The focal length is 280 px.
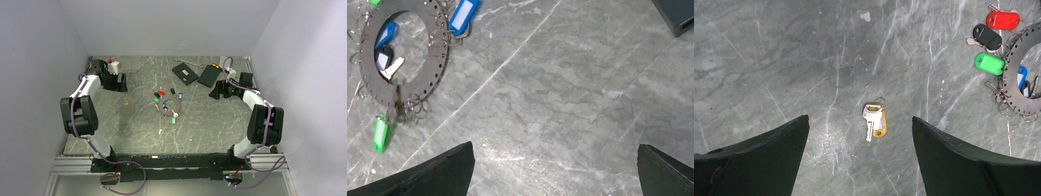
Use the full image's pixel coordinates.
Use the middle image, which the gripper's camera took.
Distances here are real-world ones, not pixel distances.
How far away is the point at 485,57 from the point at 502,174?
116 millimetres

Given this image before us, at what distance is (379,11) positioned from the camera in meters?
0.379

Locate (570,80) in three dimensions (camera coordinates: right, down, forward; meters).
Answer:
(0.043, -0.015, 0.241)

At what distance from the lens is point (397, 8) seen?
1.192 ft

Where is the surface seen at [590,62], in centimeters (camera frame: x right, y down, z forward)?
(5.9, -3.0, 23.3)

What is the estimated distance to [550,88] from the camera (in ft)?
0.823

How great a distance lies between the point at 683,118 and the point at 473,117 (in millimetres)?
195

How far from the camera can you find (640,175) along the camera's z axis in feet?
0.430

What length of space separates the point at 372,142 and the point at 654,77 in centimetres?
33.7

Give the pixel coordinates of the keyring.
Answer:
[438,58]

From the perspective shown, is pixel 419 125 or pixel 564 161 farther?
pixel 419 125

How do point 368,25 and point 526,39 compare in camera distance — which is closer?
point 526,39

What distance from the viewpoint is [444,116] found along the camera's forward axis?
31.6 cm

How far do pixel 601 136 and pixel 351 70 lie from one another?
0.348 meters

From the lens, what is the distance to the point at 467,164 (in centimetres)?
14.6

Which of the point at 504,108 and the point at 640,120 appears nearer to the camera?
the point at 640,120

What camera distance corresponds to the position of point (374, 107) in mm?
380

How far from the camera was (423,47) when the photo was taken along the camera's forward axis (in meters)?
0.343
